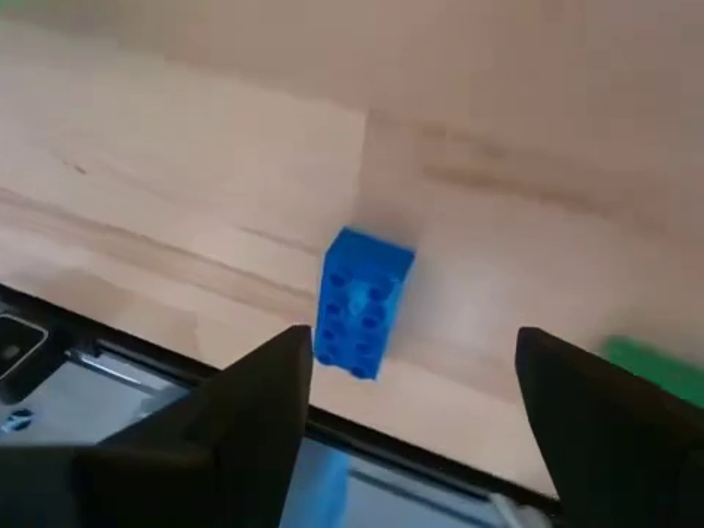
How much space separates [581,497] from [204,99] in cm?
17.2

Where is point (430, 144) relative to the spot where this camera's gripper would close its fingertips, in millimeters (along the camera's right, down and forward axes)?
(10, -57, 46)

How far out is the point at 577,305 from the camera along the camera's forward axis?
17.0cm

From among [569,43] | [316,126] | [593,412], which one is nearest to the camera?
[593,412]

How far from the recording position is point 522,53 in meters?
0.125

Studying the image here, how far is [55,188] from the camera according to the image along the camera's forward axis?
254 millimetres

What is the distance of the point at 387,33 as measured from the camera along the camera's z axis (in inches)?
5.42

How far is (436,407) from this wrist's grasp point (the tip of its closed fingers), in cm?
13.8

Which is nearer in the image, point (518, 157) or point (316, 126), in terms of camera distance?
point (518, 157)

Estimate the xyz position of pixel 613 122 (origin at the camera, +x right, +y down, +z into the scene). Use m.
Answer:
(0.072, -0.039, 0.126)

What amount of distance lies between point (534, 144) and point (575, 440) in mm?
93

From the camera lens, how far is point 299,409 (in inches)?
3.63

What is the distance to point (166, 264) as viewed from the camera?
0.254m

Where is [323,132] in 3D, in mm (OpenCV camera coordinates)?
(-10, -46, 168)

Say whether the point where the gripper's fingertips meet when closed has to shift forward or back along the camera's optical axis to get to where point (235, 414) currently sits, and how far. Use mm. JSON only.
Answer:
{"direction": "back", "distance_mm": 45}

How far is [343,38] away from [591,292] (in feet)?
0.393

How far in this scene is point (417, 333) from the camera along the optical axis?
0.683ft

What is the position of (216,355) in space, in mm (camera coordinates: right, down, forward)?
(-81, 55, 291)

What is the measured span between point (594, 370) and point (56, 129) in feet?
0.800

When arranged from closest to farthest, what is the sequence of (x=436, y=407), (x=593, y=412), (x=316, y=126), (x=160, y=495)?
(x=160, y=495)
(x=593, y=412)
(x=316, y=126)
(x=436, y=407)

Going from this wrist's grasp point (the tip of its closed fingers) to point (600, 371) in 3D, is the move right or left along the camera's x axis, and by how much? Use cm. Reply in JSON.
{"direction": "right", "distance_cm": 2.6}

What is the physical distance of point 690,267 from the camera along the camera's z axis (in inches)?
5.70

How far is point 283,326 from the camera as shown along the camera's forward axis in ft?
0.805

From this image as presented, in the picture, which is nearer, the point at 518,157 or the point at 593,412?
the point at 593,412

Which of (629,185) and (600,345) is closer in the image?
(629,185)

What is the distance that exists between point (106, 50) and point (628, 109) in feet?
0.605

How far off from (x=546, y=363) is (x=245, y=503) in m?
0.058
